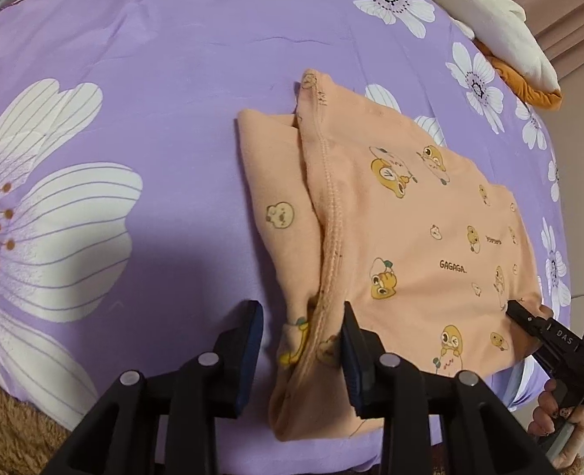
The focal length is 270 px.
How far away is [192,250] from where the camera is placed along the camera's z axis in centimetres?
11.9

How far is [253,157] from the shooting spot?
0.132 meters

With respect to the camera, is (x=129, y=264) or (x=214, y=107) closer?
(x=129, y=264)

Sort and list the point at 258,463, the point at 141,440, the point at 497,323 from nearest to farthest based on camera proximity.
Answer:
the point at 141,440, the point at 258,463, the point at 497,323

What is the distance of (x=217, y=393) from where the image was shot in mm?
66

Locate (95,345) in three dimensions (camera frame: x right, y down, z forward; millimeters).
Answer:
(-87, 47, 87)

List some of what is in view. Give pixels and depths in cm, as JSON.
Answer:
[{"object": "peach cartoon-print cotton garment", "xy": [408, 237], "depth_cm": 15.8}, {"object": "purple flowered bedsheet", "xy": [126, 67], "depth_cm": 12.9}]

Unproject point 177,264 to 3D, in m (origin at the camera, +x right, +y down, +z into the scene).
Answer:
(-0.052, 0.012, 0.114)

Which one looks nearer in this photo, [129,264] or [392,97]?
[129,264]

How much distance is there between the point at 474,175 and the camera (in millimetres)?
245

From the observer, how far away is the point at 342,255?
116 mm

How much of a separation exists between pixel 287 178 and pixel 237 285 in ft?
0.184

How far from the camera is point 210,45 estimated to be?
16.2cm

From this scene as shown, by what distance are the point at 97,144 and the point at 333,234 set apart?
134mm

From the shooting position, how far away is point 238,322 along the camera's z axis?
118 mm

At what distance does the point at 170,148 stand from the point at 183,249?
0.056 meters

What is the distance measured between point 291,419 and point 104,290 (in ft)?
0.323

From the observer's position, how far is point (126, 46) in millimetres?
133
